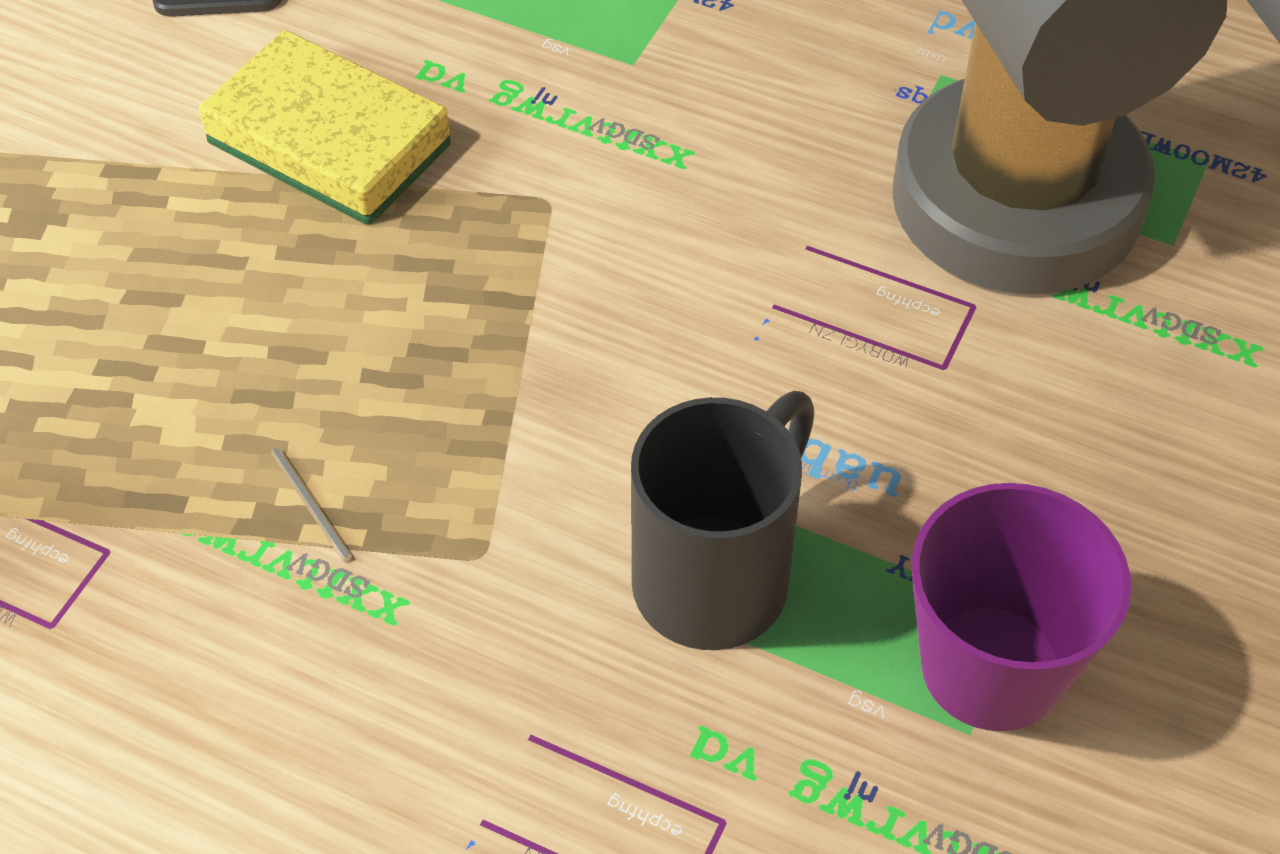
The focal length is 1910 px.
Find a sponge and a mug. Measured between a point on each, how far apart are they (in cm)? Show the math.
Sponge: pixel (326, 126), depth ≈ 96.0 cm
Mug: pixel (721, 491), depth ≈ 83.3 cm
Gap in the image plane ≈ 26.3 cm
Depth gap = 96.0 - 83.3 = 12.7 cm
Total distance = √(gap in the image plane² + depth gap²) = √(26.3² + 12.7²) = 29.2 cm
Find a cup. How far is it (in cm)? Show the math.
Location: (1013, 601)
Edge pixels: (927, 686), (1081, 505)
Size in pixels = √((1081 - 927)² + (686 - 505)²) = 238 px
Real size ≈ 9.7 cm
Depth = focal length · real size / size in pixels = 1910 · 9.7 / 238 = 77.8 cm
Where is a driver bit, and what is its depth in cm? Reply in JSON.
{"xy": [311, 504], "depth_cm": 85.3}
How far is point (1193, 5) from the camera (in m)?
0.81
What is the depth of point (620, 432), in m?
0.88
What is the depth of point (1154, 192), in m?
0.97
